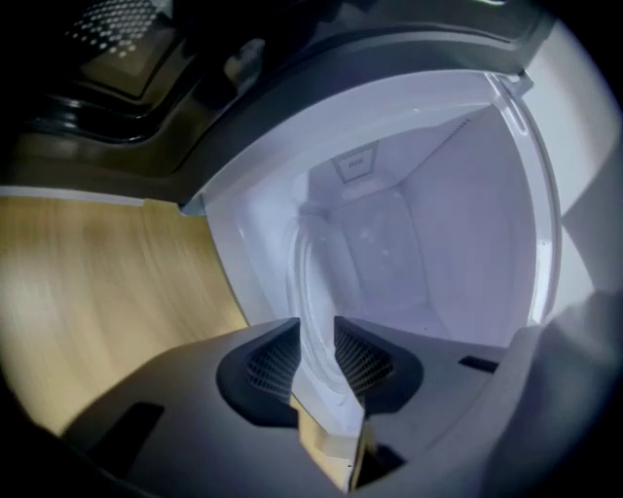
Measured from the camera, the spot at [198, 225] is 9.8 centimeters away.
The spot at [257, 221] lies at roughly 10.0 centimeters from the camera.
From the camera's viewpoint, the farther of the spot at [401, 266] and the spot at [299, 162] is the spot at [401, 266].
Measured in 3D, the distance from the spot at [401, 266] to the spot at [299, 162] is 32.1 centimeters.
The z-distance from the camera to the spot at [220, 193] is 8.0 centimeters.
From the look of it, the spot at [359, 174] is 22.2 centimeters from the camera.
